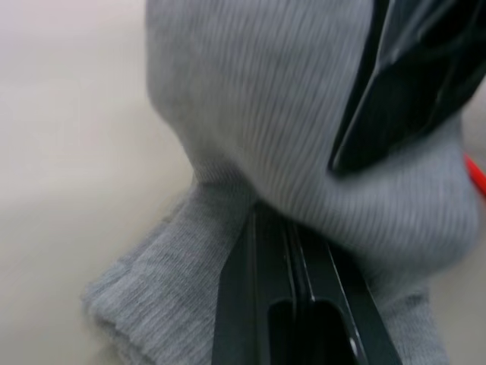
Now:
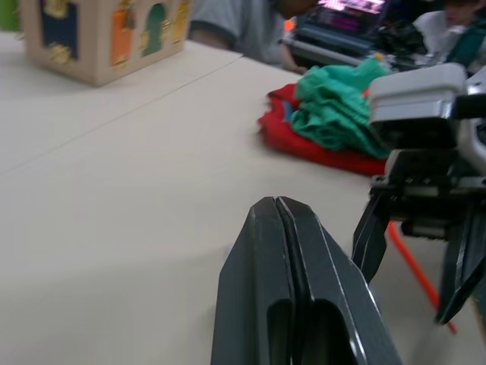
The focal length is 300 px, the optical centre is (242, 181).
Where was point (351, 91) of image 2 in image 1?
out of view
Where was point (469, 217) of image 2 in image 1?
out of view
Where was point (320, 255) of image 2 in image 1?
on the gripper
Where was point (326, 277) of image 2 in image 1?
on the gripper
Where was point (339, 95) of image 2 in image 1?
out of view
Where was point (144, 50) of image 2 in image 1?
out of view
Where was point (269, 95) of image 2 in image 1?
out of view
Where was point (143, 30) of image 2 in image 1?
out of view
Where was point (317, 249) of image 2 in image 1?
on the gripper
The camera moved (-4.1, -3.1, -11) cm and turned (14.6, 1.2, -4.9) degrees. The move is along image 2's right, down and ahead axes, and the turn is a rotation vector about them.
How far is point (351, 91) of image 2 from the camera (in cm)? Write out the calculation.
Match in image 1: out of view, so can't triangulate
Estimated depth ≈ 37.6 cm
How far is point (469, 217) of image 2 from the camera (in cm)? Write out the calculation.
Match in image 1: out of view, so can't triangulate
Estimated depth ≈ 16.5 cm
